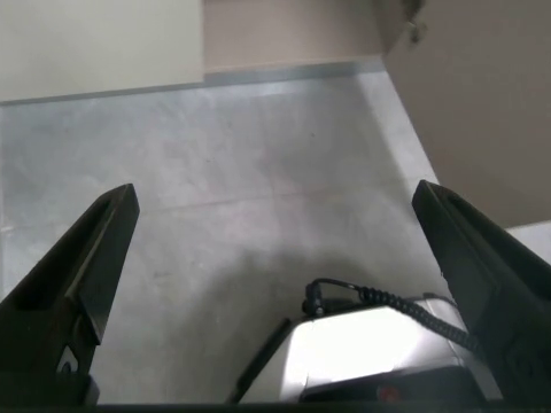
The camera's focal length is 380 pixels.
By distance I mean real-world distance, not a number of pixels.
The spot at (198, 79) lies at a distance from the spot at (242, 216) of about 29.0 cm.
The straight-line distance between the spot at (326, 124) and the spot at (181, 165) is 34.4 cm.
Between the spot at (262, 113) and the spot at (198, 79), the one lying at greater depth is the spot at (262, 113).
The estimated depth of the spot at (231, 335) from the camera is 73.9 cm.
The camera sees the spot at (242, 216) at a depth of 79.6 cm.
